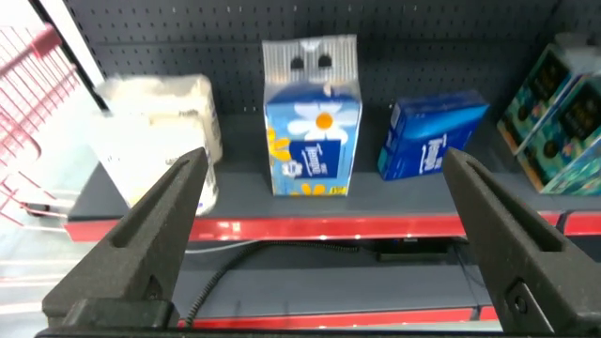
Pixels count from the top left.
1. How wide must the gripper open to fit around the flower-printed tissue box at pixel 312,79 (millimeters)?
That'd be about 132 millimeters.
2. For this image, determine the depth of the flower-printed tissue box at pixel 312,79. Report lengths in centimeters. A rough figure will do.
I'd estimate 44 centimeters.
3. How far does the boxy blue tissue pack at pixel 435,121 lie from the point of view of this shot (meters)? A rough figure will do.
Maybe 0.49 meters.
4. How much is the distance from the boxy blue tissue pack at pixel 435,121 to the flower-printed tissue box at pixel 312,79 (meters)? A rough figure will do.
0.21 meters or so.
